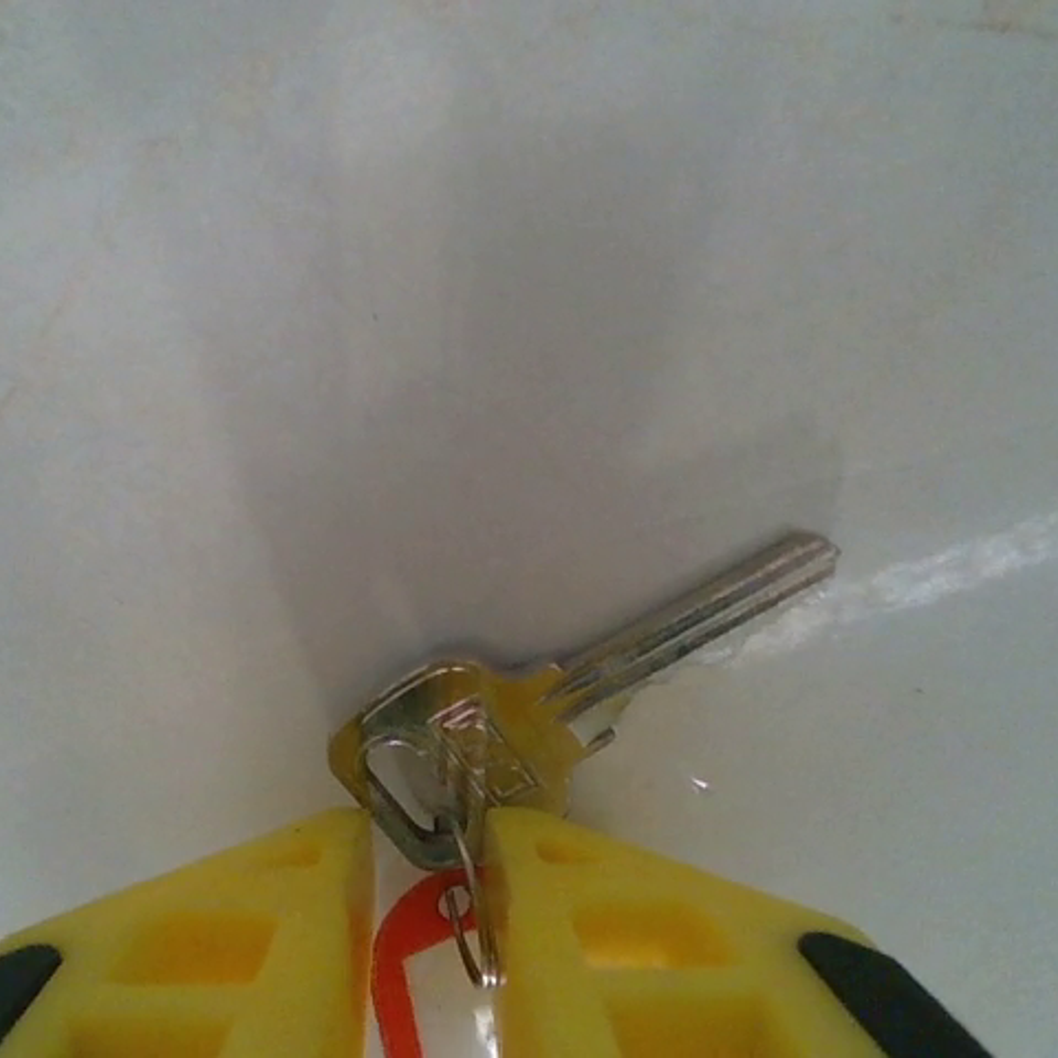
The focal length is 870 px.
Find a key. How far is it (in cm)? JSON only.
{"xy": [466, 737], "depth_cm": 8.6}
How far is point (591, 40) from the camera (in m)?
0.072
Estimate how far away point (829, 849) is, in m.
0.092
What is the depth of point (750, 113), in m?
0.072
